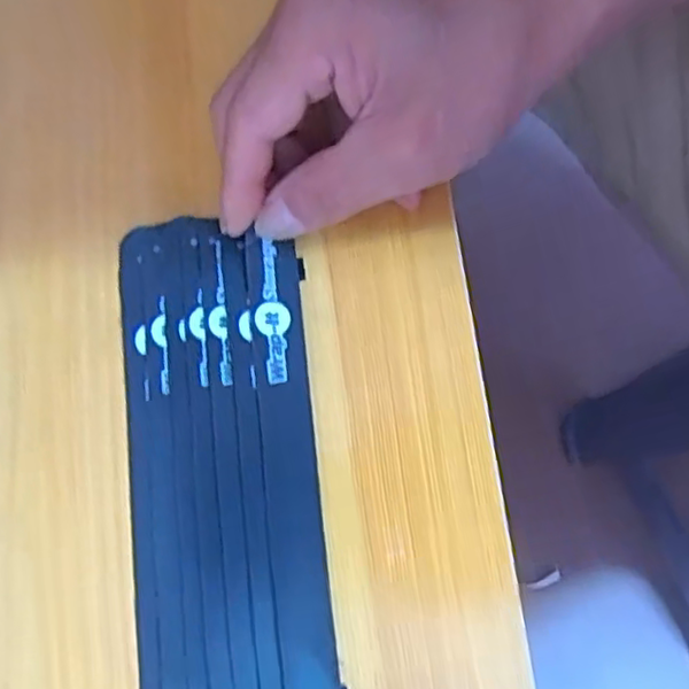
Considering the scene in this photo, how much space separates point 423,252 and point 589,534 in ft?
1.678

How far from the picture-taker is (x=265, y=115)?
9.54 inches

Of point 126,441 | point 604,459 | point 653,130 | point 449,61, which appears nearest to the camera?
point 449,61

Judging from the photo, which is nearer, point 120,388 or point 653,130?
point 120,388

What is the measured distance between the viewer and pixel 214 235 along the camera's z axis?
0.284m

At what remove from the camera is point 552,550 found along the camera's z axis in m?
0.720

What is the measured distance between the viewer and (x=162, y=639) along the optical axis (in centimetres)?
24.8

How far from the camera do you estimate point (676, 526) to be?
68.4 cm

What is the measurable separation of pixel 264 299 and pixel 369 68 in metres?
0.088

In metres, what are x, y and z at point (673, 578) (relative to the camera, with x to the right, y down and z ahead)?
(0.305, 0.218, 0.700)

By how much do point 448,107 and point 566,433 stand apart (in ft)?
1.935

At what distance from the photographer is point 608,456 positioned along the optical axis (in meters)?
0.703

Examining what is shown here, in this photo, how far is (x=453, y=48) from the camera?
0.782 feet

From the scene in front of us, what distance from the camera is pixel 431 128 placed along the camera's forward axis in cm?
23.8

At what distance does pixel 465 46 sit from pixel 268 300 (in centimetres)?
10.7

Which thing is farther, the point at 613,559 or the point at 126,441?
the point at 613,559

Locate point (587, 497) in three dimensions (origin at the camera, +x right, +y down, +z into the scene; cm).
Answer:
(22.7, 14.4, 70.6)

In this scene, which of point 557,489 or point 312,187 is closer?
point 312,187

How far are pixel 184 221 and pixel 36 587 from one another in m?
0.145

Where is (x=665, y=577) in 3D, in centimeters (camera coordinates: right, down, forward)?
(30.1, 21.9, 70.8)

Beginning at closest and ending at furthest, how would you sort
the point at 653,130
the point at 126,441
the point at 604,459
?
the point at 126,441 → the point at 653,130 → the point at 604,459

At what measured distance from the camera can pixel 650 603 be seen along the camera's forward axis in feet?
2.457

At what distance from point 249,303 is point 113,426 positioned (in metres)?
0.067
